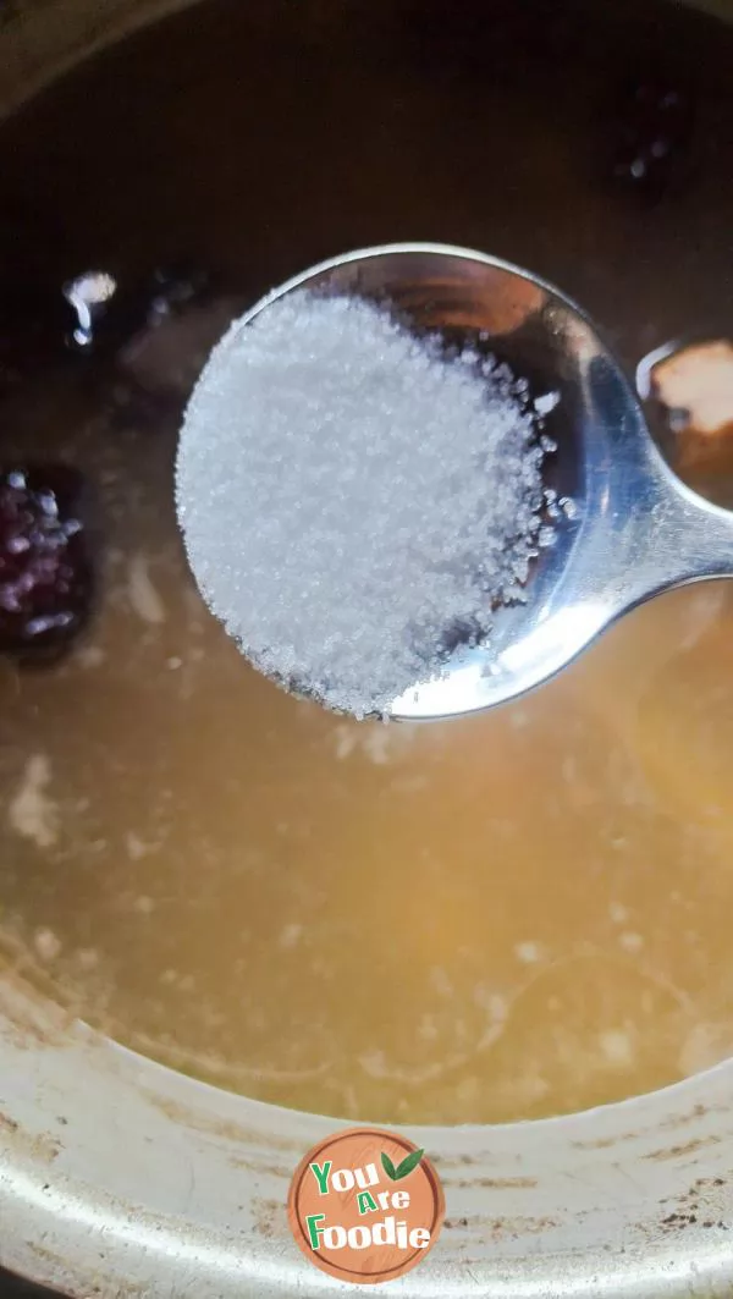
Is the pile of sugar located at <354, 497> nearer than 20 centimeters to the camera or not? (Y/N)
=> Y
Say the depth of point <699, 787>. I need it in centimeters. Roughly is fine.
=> 14 centimeters
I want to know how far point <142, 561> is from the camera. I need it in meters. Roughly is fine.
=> 0.14 meters
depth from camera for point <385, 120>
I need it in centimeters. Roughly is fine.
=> 14 centimeters
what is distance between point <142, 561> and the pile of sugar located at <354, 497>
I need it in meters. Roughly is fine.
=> 0.03 meters
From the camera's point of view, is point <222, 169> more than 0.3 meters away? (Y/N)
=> N
